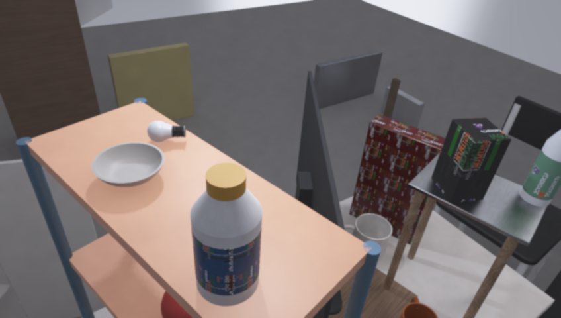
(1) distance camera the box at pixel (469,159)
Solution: around 66 cm
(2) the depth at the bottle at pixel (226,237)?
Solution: around 30 cm
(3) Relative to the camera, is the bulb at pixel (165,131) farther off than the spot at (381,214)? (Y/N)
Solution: N
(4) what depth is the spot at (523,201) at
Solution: around 74 cm
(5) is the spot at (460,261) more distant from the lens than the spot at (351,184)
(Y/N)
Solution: N
